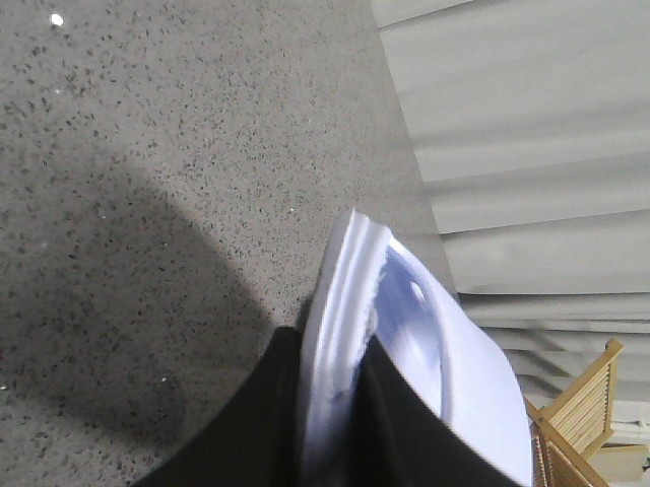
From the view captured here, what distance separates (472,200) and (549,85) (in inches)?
8.22

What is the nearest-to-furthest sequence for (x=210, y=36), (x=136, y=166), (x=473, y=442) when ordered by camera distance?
(x=473, y=442) → (x=136, y=166) → (x=210, y=36)

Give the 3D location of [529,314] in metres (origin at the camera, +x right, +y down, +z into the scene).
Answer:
(0.396, 0.177, 0.978)

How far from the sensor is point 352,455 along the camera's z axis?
0.095 m

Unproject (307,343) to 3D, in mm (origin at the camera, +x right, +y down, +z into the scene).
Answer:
(-4, 23, 96)

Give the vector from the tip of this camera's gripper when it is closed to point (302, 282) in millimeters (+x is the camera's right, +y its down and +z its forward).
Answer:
(-17, 10, 247)

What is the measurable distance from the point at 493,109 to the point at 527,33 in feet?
0.421

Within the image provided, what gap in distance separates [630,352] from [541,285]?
275 mm

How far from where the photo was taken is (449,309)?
0.136 meters

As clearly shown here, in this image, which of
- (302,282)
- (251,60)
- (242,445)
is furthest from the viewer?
(302,282)

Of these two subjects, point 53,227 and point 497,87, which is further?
point 497,87

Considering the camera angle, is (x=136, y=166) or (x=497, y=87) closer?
(x=136, y=166)

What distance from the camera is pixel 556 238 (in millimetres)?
809

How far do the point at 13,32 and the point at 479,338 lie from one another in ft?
0.606

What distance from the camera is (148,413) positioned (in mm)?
222

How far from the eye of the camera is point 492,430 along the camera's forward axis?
125 mm

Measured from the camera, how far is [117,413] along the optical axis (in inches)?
8.14

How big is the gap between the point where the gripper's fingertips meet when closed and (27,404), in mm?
120

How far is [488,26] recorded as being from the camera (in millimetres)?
532

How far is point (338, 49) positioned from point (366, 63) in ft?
0.249

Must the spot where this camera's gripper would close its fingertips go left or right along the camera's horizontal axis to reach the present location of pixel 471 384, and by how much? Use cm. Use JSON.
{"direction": "right", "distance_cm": 3.7}

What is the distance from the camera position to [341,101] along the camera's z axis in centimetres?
45.1

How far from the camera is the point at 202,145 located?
0.882ft

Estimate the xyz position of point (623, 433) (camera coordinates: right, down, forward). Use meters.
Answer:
(0.735, 0.521, 1.247)

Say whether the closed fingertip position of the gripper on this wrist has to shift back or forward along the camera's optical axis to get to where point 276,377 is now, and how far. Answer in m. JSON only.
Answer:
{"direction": "back", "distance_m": 0.028}

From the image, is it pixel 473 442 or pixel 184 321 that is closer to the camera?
pixel 473 442
